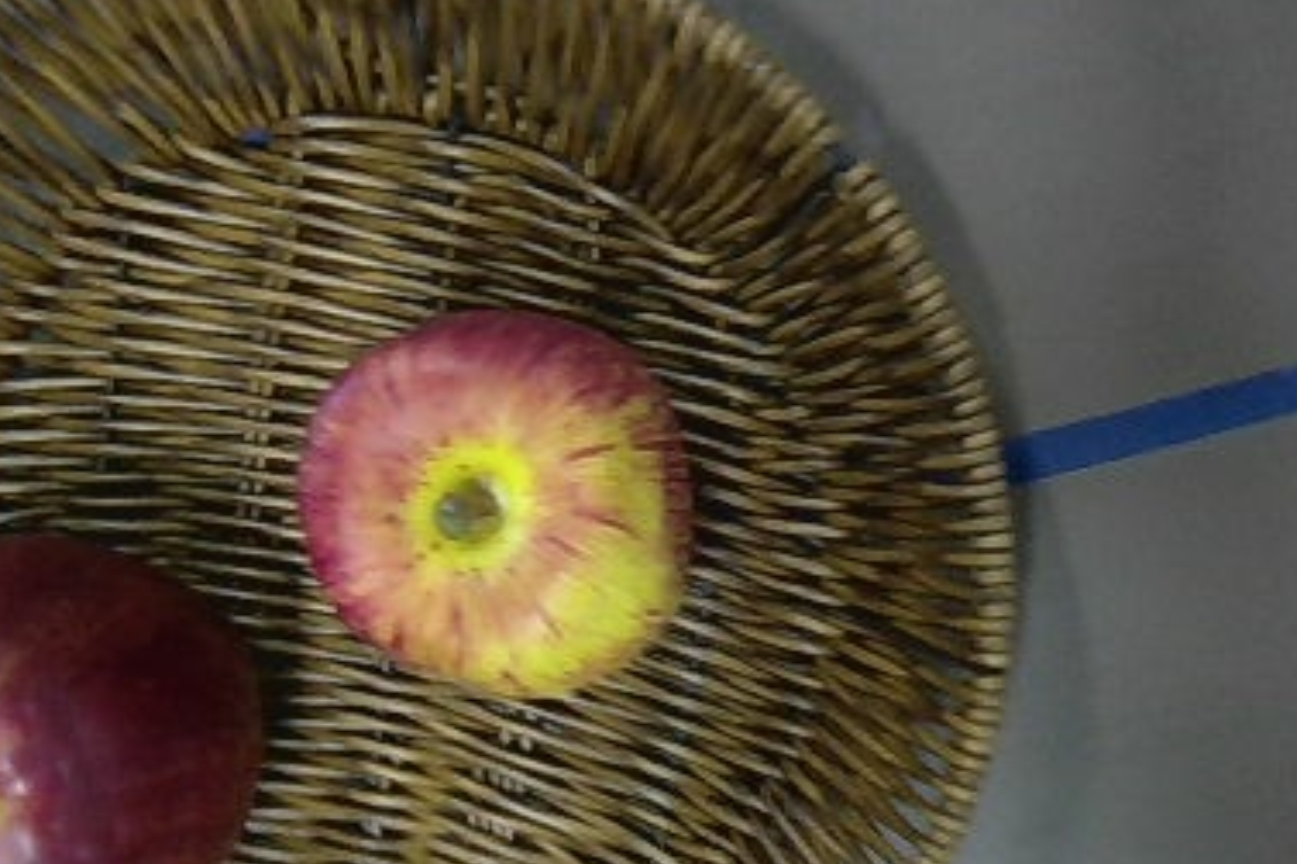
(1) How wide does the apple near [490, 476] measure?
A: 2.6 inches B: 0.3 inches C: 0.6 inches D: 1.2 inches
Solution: A
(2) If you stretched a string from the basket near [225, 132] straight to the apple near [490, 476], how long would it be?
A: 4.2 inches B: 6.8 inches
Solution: A
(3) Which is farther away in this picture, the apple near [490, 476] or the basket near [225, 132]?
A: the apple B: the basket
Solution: B
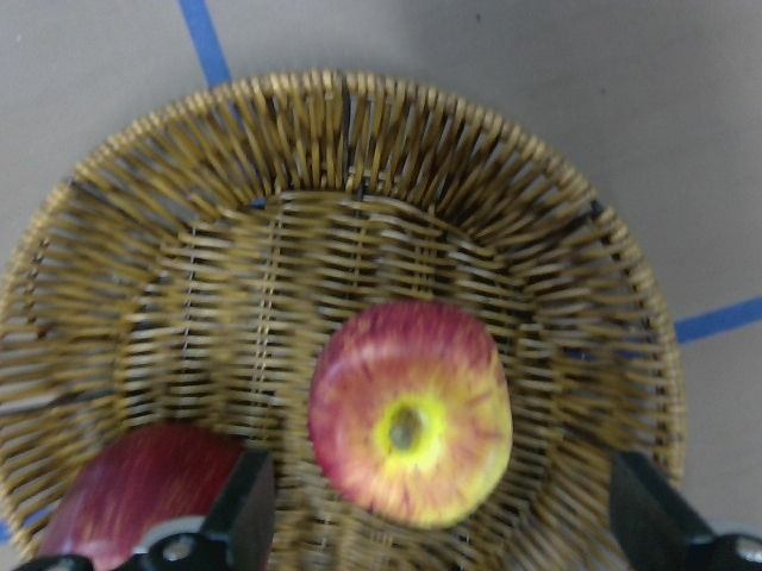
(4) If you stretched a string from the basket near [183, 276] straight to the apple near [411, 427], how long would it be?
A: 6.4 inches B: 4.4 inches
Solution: B
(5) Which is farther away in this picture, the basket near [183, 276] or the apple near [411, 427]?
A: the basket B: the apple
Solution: A
